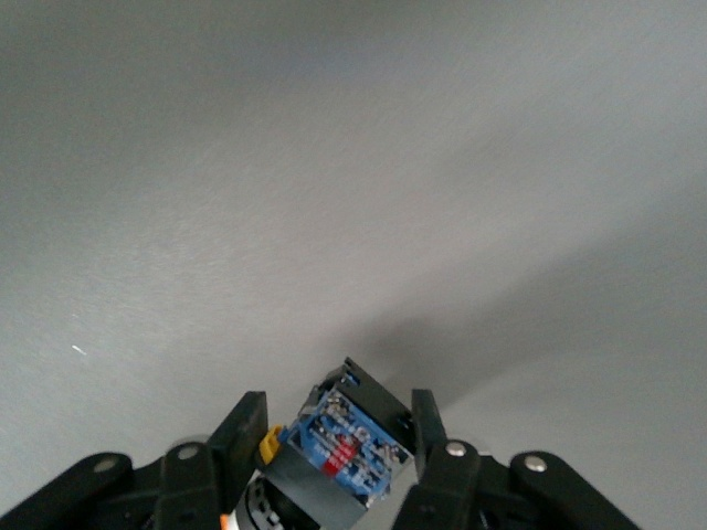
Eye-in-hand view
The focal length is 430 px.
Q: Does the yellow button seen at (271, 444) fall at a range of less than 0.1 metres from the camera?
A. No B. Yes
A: A
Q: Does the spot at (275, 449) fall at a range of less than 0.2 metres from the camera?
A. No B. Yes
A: B
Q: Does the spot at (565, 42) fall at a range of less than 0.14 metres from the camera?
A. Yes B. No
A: B
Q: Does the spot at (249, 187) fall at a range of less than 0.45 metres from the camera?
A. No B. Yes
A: B
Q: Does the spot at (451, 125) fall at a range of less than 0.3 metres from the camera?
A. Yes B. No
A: A
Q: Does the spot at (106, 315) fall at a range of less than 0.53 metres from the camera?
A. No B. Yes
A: B
